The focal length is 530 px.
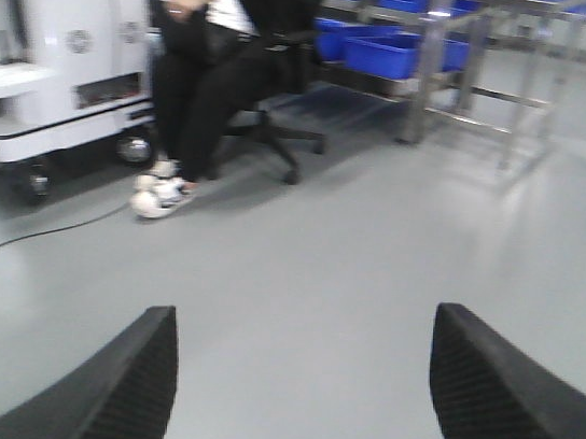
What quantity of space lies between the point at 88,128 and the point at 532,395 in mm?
2344

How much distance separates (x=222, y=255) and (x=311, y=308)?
415 millimetres

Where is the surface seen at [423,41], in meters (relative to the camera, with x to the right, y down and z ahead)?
(0.642, -0.876, 2.599)

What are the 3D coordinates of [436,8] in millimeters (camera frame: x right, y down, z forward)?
(677, -999, 2497)

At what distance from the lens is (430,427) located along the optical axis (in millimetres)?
1328

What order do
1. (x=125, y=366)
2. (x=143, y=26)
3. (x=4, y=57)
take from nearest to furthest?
1. (x=125, y=366)
2. (x=4, y=57)
3. (x=143, y=26)

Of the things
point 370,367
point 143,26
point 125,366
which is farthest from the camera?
point 143,26

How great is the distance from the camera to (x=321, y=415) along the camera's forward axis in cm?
135.2

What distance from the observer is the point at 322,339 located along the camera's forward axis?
1577mm

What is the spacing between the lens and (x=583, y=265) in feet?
6.323

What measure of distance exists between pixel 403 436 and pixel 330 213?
1.050m

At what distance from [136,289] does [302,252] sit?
1.925ft

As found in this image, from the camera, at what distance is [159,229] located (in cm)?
205.6

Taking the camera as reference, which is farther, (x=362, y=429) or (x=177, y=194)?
(x=177, y=194)

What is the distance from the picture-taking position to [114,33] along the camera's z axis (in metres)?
2.135

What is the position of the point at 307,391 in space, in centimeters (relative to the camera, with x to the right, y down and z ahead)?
(3.9, 45.3, 141.6)

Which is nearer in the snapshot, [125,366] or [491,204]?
[125,366]

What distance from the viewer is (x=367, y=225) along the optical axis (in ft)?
6.952

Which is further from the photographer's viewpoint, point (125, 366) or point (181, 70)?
point (181, 70)

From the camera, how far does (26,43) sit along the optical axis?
2015 millimetres

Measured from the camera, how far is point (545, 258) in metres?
1.955

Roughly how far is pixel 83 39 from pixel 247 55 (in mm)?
629

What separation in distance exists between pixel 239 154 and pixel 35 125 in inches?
37.02
